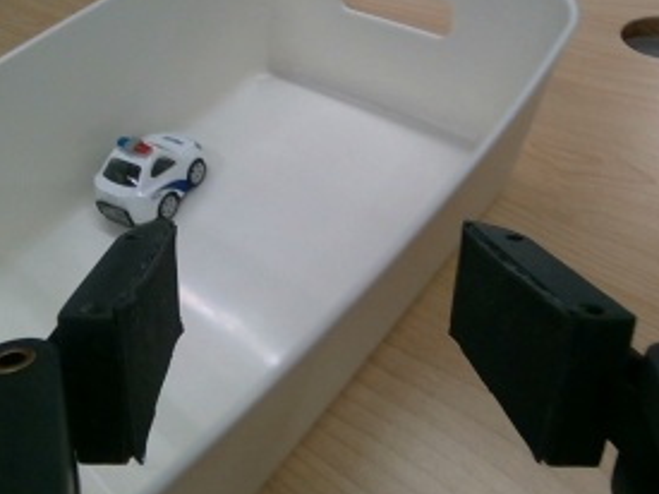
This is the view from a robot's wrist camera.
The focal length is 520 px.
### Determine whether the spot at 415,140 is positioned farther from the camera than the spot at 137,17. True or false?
true

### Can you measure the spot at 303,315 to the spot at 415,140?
5.1 inches

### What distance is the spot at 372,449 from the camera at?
8.0 inches

